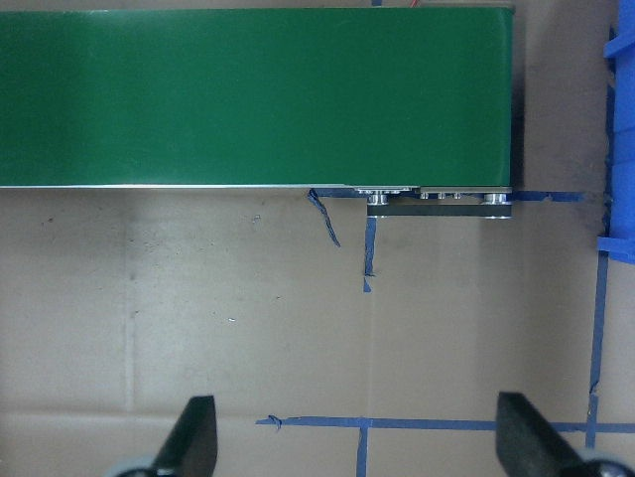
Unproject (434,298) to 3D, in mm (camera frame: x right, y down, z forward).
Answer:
(118, 62, 474)

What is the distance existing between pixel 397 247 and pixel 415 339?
0.096 meters

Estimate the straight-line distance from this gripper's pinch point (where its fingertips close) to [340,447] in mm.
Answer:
363

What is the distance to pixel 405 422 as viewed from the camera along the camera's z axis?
1.580 ft

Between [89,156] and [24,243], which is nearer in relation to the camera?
[89,156]

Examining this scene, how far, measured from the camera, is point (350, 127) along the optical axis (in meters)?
0.396

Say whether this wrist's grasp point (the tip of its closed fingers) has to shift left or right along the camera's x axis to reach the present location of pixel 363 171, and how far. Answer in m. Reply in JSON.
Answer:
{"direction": "right", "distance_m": 0.026}

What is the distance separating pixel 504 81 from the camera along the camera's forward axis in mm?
393

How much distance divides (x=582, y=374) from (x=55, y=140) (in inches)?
21.92

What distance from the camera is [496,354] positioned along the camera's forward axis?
476mm

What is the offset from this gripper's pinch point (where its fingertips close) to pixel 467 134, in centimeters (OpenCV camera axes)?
(11.5, -14.6, 23.4)

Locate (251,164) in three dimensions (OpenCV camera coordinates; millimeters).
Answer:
(-59, -64, 398)

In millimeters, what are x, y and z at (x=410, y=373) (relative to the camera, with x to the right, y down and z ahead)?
(94, 139, 479)

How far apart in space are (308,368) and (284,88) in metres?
0.277

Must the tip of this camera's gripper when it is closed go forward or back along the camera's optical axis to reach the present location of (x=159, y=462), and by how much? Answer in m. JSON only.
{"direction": "back", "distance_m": 0.049}

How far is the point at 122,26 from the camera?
0.396 meters

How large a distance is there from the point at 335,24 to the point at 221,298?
0.283 metres

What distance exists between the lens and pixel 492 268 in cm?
47.1

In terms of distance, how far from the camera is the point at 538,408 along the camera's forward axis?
0.479 m

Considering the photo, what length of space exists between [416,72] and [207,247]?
0.262 metres

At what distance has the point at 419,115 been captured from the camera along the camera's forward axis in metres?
0.395

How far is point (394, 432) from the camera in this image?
48.3 centimetres

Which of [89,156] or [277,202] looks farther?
[277,202]

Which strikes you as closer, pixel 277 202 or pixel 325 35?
pixel 325 35

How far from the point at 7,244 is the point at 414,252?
42.1 cm
